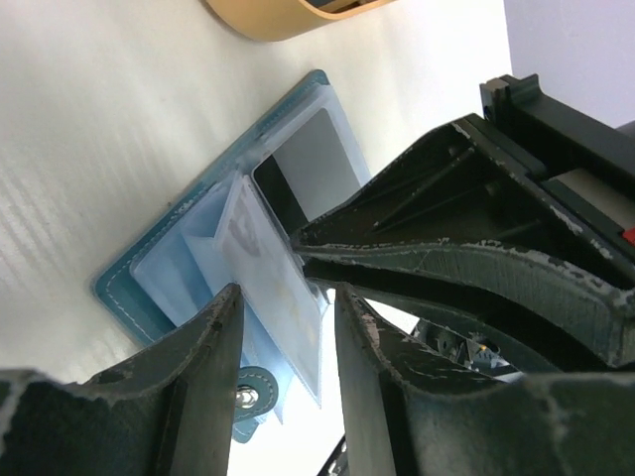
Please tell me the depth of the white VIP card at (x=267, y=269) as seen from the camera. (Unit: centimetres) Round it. Its depth is about 18 centimetres.
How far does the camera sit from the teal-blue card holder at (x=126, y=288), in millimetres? 143 millimetres or so.
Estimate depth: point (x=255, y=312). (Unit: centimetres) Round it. Looks like 17 centimetres.
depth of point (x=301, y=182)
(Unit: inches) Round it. Depth: 8 inches.
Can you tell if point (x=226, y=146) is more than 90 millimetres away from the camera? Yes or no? Yes
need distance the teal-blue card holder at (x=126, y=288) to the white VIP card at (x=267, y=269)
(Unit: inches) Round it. Straight line: 2 inches.
